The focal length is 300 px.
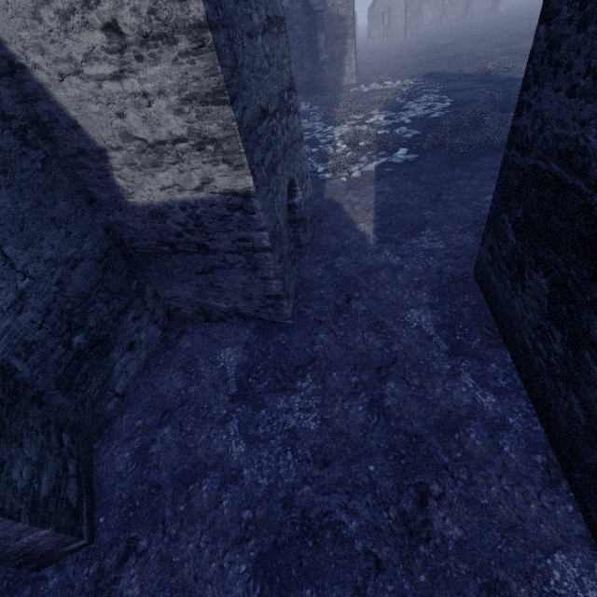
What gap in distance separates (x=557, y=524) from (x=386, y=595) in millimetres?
1783

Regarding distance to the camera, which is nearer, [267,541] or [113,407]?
[267,541]

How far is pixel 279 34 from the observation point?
488cm

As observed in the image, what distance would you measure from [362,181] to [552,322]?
7.73 m

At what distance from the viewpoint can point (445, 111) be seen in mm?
13867

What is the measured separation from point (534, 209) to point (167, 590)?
18.8ft

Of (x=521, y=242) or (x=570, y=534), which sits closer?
(x=570, y=534)

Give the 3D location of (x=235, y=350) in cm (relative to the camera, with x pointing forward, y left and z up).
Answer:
(529, 111, -92)

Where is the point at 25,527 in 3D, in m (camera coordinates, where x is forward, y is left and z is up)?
(2.81, 2.57, -2.16)

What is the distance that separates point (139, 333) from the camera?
5188mm

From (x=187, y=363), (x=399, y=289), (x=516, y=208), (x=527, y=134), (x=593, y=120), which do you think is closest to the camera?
(x=593, y=120)

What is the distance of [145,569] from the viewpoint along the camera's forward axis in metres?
3.20

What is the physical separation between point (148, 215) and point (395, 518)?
497cm

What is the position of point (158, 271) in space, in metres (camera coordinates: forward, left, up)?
(5.21, 2.45, 0.46)

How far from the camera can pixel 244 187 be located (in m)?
3.85

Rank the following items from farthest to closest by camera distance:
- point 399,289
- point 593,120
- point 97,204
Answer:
1. point 399,289
2. point 97,204
3. point 593,120

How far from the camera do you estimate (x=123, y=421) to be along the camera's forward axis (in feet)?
15.1

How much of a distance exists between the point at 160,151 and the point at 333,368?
150 inches

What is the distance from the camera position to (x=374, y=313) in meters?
5.34

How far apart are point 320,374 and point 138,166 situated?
12.6 ft

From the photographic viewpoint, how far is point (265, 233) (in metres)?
4.27

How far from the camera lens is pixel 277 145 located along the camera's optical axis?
4.73 metres

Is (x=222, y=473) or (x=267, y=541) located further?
(x=222, y=473)
